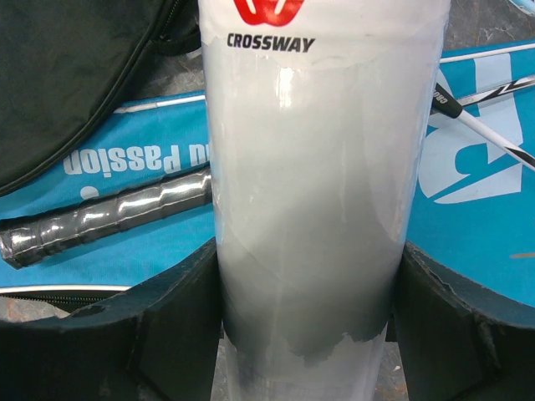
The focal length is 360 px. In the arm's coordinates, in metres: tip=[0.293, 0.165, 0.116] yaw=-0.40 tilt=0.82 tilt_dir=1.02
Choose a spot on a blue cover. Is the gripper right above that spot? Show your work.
Blue cover: at (498, 225)
Spot straight below the gripper: (309, 242)
Gap right in the image ≈ 0.156 m
Gap up in the image ≈ -0.009 m (measured parallel to the ground, though from here the point appears above the landing spot)
Image right, in the arm's axes = (cos(yaw), sin(yaw)) = (cos(-0.40), sin(-0.40)) = (0.921, -0.389)
Image up, in the arm's axes = (-sin(yaw), cos(yaw)) = (0.389, 0.921)
Move = gap right · image right + gap up · image up = 0.156 · (0.921, -0.389) + (-0.009) · (0.389, 0.921) = (0.140, -0.069) m
Goal = tip + move = (0.293, 0.165) + (0.140, -0.069) = (0.433, 0.096) m
Distance to move = √(0.140² + (-0.069)²) = 0.156 m
Lined up (within 0.02 m)? 0.156 ≥ 0.02, so no
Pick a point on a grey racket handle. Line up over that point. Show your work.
Grey racket handle: at (38, 236)
Spot straight below the gripper: (309, 242)
Gap right in the image ≈ -0.144 m
Gap up in the image ≈ -0.007 m
Image right, in the arm's axes = (cos(yaw), sin(yaw)) = (cos(-0.40), sin(-0.40)) = (0.921, -0.389)
Image up, in the arm's axes = (-sin(yaw), cos(yaw)) = (0.389, 0.921)
Move = gap right · image right + gap up · image up = -0.144 · (0.921, -0.389) + (-0.007) · (0.389, 0.921) = (-0.135, 0.050) m
Goal = tip + move = (0.293, 0.165) + (-0.135, 0.050) = (0.158, 0.215) m
Distance to move = √((-0.135)² + 0.050²) = 0.144 m
Lined up before the move (within 0.02 m)? 0.144 ≥ 0.02, so no
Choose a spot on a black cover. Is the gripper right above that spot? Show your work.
Black cover: at (55, 54)
Spot straight below the gripper: (309, 242)
Gap right in the image ≈ -0.130 m
Gap up in the image ≈ 0.094 m
Image right, in the arm's axes = (cos(yaw), sin(yaw)) = (cos(-0.40), sin(-0.40)) = (0.921, -0.389)
Image up, in the arm's axes = (-sin(yaw), cos(yaw)) = (0.389, 0.921)
Move = gap right · image right + gap up · image up = -0.130 · (0.921, -0.389) + 0.094 · (0.389, 0.921) = (-0.083, 0.137) m
Goal = tip + move = (0.293, 0.165) + (-0.083, 0.137) = (0.210, 0.302) m
Distance to move = √((-0.083)² + 0.137²) = 0.160 m
Lined up (within 0.02 m)? 0.160 ≥ 0.02, so no
